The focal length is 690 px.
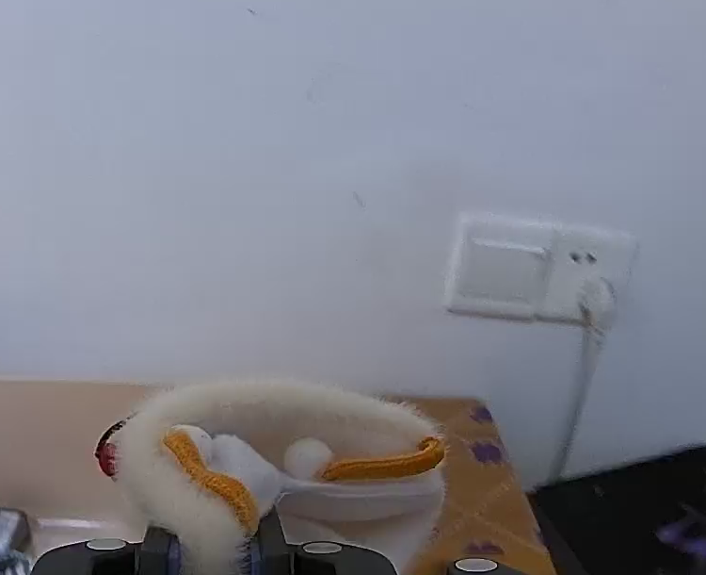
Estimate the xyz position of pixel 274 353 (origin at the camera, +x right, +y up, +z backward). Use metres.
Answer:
(-0.067, -0.056, -0.599)

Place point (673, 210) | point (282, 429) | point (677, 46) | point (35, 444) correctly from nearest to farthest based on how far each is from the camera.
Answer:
1. point (282, 429)
2. point (35, 444)
3. point (677, 46)
4. point (673, 210)

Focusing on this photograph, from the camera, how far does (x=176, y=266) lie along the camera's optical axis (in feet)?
1.811

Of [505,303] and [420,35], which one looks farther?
[505,303]

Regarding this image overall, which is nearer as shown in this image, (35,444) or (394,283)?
(35,444)

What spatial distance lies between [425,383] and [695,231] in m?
0.295

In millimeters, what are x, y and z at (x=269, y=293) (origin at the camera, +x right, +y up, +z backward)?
(-68, -5, -574)

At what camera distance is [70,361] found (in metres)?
0.574

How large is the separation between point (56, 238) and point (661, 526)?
0.592 m

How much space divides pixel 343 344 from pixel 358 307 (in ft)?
0.119

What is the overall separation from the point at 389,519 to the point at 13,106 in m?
0.463

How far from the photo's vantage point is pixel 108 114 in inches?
19.40

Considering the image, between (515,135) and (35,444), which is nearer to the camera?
(35,444)

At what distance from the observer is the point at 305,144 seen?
526 millimetres

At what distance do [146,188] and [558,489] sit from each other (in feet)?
1.475

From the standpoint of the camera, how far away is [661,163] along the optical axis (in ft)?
1.871

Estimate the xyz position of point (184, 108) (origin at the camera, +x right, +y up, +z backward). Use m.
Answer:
(-0.120, 0.133, -0.500)

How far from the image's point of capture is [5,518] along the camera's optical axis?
1.265ft

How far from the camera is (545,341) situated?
631 mm

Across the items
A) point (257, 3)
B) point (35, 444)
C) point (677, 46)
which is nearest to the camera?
point (35, 444)

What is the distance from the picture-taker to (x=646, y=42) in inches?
20.58

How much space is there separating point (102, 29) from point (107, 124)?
0.073m

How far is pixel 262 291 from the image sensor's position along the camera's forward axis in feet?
1.880
